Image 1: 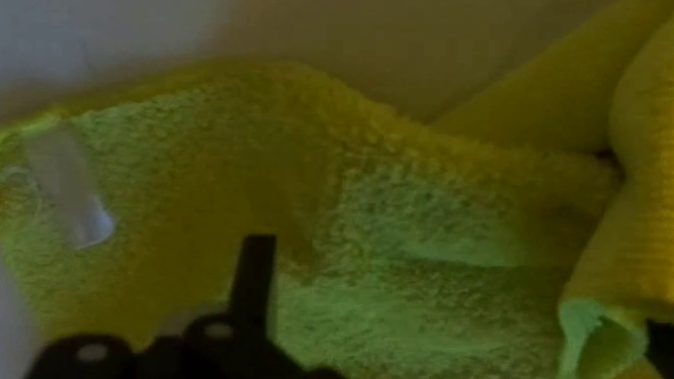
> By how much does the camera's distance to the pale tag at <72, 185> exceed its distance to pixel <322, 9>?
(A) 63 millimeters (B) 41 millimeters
(B)
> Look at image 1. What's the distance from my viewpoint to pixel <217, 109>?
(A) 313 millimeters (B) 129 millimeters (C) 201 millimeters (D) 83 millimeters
(C)
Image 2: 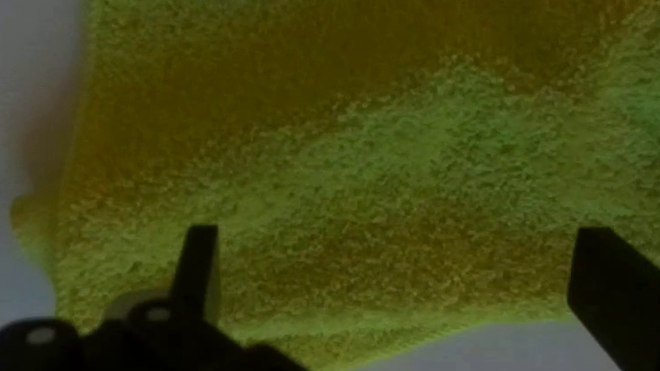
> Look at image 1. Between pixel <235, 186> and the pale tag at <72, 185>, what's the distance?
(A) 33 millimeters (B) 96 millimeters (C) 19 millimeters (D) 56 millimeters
(D)
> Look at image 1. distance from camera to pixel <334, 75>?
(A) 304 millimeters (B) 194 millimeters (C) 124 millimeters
(B)
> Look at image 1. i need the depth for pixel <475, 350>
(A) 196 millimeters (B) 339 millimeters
(A)
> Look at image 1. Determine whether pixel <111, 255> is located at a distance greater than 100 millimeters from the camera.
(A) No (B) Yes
(B)
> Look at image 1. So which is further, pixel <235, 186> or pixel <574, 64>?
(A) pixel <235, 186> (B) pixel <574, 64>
(A)
